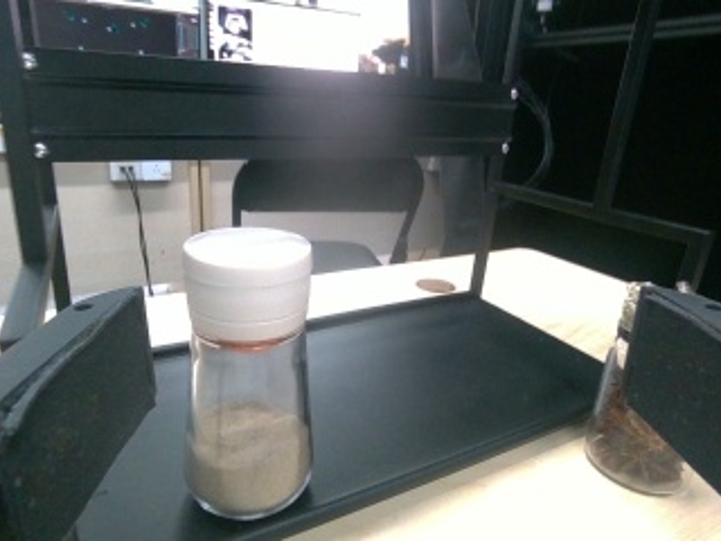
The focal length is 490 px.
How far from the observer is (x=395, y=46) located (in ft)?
7.189

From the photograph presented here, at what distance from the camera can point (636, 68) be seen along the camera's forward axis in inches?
15.33

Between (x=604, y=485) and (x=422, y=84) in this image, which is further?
(x=422, y=84)

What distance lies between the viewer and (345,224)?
2.134 m

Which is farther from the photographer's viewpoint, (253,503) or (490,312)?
(490,312)

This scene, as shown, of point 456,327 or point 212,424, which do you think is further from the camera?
point 456,327

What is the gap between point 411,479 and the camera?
0.319 meters

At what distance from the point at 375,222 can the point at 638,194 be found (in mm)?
1016

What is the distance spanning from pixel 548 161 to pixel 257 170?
113.3 cm

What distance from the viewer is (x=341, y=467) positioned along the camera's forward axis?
322mm

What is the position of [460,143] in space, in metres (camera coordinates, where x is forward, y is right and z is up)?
(0.514, 0.104, 0.132)

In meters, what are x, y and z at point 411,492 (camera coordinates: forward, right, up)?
(0.330, 0.034, -0.149)

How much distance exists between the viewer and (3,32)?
0.193 metres

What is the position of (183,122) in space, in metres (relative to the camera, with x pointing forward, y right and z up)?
(0.361, -0.133, 0.111)

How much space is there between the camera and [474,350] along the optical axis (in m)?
0.500

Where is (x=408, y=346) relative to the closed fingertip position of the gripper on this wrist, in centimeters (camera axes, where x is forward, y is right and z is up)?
(38.6, 4.4, -6.9)

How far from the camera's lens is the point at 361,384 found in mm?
423

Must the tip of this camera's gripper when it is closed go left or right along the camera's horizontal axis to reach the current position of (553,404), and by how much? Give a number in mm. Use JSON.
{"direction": "right", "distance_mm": 156}

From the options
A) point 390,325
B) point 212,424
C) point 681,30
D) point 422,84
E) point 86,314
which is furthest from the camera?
point 681,30

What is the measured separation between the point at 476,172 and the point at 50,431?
184.9 centimetres

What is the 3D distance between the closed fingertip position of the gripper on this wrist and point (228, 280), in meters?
0.125

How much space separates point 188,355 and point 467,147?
35.0cm

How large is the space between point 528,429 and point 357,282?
0.364m

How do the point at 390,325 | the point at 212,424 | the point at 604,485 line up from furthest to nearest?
the point at 390,325, the point at 604,485, the point at 212,424

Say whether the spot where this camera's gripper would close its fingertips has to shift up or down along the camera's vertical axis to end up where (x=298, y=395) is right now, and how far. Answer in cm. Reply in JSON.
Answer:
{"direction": "down", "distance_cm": 6.3}

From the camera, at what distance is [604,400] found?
0.372 metres

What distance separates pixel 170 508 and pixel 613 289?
2.241ft
